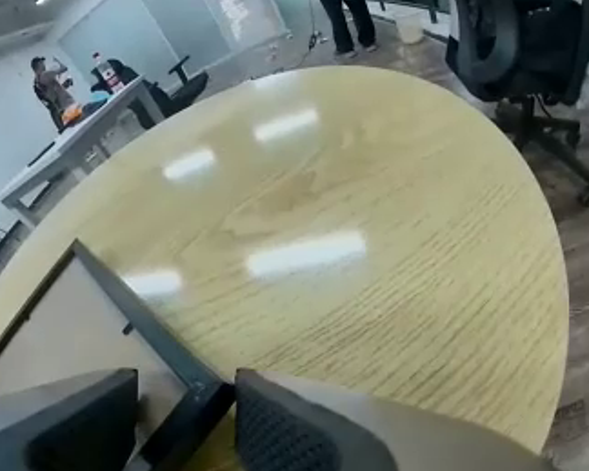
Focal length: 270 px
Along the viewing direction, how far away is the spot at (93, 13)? 3.46 m
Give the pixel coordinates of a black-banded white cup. not in the image
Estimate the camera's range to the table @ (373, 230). 0.16 m
